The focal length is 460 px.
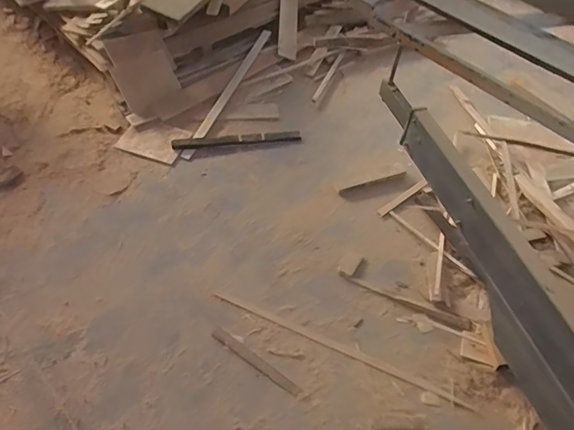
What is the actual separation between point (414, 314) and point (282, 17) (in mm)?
1876

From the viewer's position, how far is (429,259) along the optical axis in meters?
1.850

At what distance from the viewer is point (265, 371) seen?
1549mm

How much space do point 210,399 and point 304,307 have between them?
0.455m

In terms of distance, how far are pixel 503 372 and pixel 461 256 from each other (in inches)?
18.08

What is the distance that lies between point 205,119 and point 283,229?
730 millimetres

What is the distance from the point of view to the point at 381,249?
1.856m

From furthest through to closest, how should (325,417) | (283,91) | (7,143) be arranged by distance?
(283,91)
(7,143)
(325,417)

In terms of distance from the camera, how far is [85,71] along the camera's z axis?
2.525 m

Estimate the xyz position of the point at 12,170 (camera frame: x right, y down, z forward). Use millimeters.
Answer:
(-1234, -201, 2088)

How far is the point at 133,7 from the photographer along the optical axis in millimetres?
2425

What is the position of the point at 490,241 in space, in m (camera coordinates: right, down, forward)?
(0.647, 0.085, 1.475)

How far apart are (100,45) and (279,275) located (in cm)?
149.1

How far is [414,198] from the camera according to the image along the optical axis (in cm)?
203.0

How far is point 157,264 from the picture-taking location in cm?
176.5

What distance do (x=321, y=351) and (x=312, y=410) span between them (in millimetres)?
206

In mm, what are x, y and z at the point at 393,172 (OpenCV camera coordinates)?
(492, -197, 2143)

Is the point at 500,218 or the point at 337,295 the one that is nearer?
the point at 500,218

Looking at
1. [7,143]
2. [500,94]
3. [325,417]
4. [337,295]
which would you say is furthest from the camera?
[7,143]

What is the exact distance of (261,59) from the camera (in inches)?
100.74

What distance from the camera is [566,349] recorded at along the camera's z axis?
130.4 centimetres

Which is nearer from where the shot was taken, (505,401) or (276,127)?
(505,401)

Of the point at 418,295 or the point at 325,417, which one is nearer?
the point at 325,417
